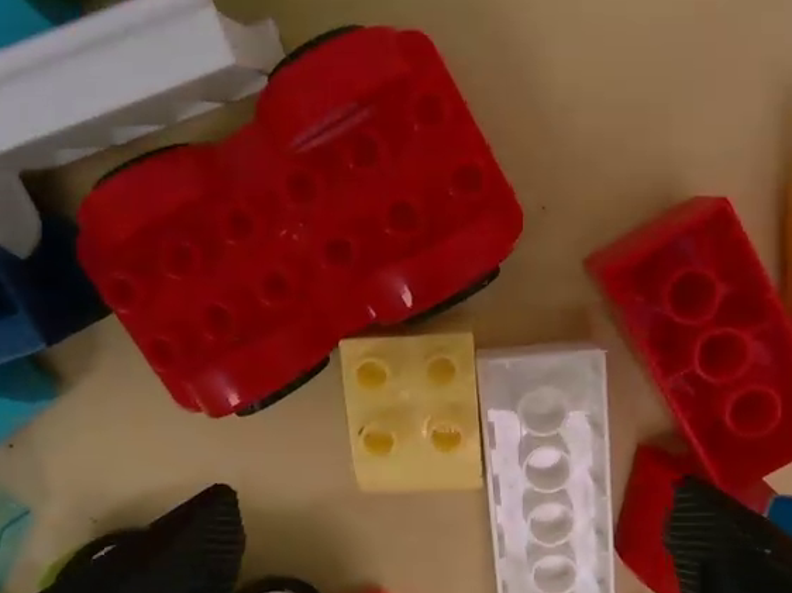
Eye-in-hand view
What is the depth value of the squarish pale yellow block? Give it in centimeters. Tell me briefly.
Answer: The estimated depth of the squarish pale yellow block from the camera is 13 cm.
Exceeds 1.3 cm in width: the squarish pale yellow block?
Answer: yes
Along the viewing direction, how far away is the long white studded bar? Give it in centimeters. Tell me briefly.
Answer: From the lens, the long white studded bar is about 14 cm away.
